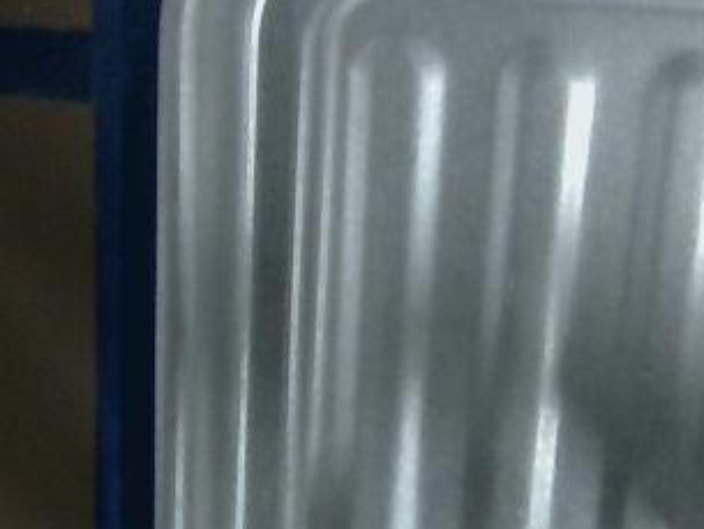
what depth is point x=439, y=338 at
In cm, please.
about 15.4 cm
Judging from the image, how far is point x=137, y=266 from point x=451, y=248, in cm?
about 4.7 cm
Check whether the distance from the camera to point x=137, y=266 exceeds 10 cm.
yep
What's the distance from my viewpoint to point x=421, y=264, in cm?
about 15.2 cm
